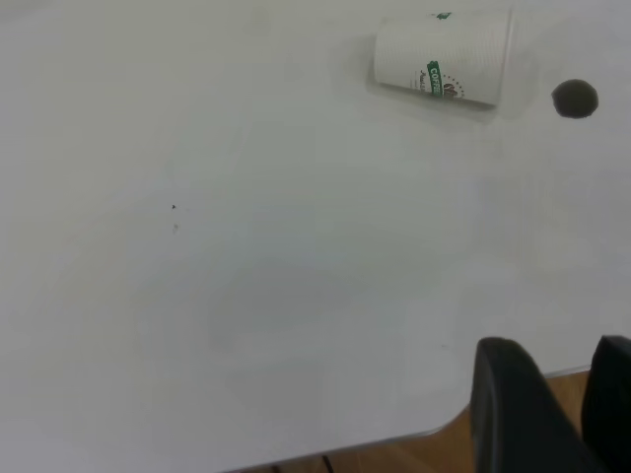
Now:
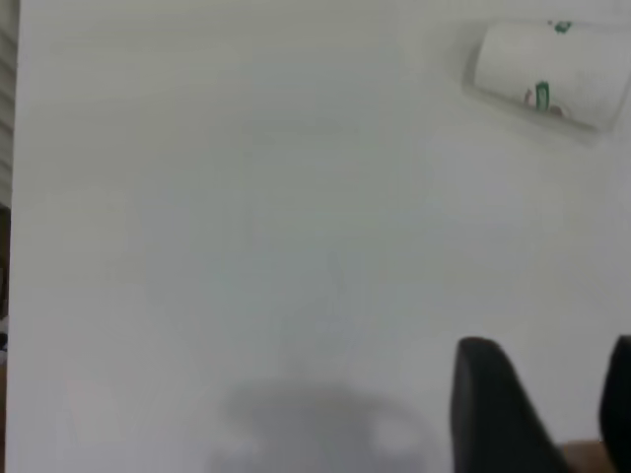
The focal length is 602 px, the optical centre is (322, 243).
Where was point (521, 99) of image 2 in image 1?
[417, 82]
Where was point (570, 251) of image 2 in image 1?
[479, 211]
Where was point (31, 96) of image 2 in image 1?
out of view
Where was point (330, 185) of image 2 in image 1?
[250, 174]
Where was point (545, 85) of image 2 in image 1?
[435, 64]
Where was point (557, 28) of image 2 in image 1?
[439, 16]
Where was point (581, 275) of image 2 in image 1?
[492, 230]
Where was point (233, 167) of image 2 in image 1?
[154, 166]
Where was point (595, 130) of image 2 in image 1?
[488, 110]
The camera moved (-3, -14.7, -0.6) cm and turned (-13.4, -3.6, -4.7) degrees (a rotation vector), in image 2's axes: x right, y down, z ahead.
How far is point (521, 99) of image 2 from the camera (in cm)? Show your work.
In image 1: (417, 82)
Lens distortion: small
Corrected for the turn = (417, 82) rotated by (13.4, 3.6, 4.7) degrees = (488, -74)
Parallax in y = -74 − 99 = -173 px
Pixels from centre = -74 − 243 = -317 px
Depth = (focal length × move down − pixels from centre × move ahead) ÷ parallax = (602 × (-14.7) − (-317) × (-0.6)) ÷ (-173) = (-8849.4 − 190.2) ÷ (-173) = -9039.6 ÷ (-173) = 52.3 cm
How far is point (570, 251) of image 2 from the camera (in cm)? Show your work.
In image 1: (479, 211)
Lens distortion: small
Corrected for the turn = (479, 211) rotated by (13.4, 3.6, 4.7) degrees = (535, 79)
Parallax in y = 79 − 251 = -172 px
Pixels from centre = 79 − 243 = -164 px
Depth = (focal length × move down − pixels from centre × move ahead) ÷ parallax = (602 × (-14.7) − (-164) × (-0.6)) ÷ (-172) = (-8849.4 − 98.4) ÷ (-172) = -8947.8 ÷ (-172) = 52.0 cm
